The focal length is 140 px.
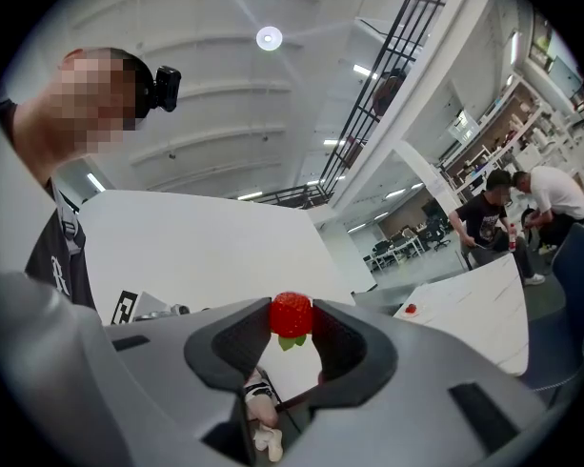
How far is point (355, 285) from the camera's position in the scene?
174.49 inches

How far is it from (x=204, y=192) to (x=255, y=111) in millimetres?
3827

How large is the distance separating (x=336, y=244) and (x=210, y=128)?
5730 mm

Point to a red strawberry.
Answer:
(291, 316)

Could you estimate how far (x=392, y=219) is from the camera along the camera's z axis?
6399 millimetres

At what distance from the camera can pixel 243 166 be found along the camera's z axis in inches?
206.19

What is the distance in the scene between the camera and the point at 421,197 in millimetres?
5169

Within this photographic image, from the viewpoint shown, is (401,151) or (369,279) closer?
(401,151)

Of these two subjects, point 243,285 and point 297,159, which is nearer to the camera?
point 243,285

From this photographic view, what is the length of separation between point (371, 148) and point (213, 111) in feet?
14.403

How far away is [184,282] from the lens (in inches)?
39.36

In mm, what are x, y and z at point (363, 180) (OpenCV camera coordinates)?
(1491, -1106, 2712)

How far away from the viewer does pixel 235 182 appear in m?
5.840

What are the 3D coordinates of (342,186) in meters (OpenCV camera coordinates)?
(1.213, -1.137, 3.252)

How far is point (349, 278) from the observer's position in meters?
4.505

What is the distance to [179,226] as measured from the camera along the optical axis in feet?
4.020

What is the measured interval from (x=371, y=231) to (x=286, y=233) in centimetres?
621.4

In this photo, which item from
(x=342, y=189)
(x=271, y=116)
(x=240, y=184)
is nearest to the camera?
(x=342, y=189)
